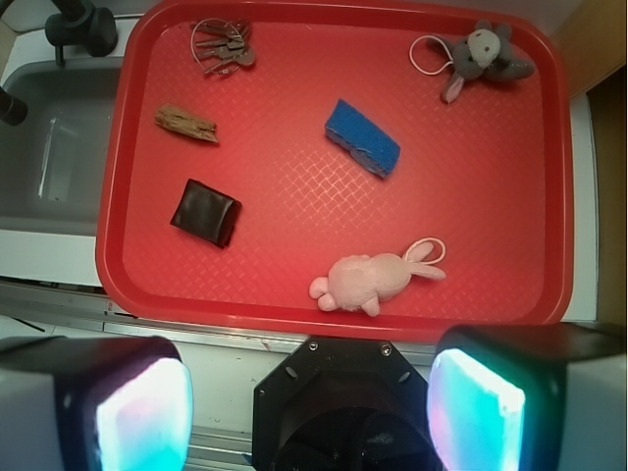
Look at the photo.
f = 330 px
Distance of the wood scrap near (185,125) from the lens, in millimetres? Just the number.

281

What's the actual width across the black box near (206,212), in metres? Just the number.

0.049

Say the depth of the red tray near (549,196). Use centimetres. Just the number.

27.7

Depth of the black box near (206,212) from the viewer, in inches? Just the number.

10.5

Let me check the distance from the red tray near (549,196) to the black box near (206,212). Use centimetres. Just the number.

30.2

